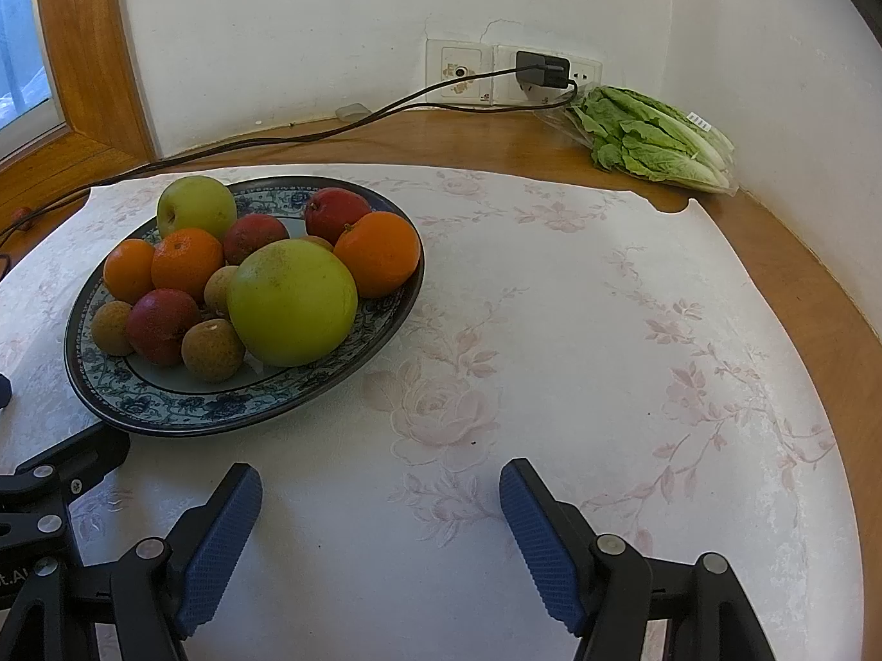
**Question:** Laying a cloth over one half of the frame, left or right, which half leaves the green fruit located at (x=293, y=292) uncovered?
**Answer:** Right

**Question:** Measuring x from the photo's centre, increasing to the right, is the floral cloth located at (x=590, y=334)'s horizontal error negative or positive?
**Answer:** Positive

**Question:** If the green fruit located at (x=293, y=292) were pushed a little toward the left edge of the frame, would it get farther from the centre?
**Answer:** Yes

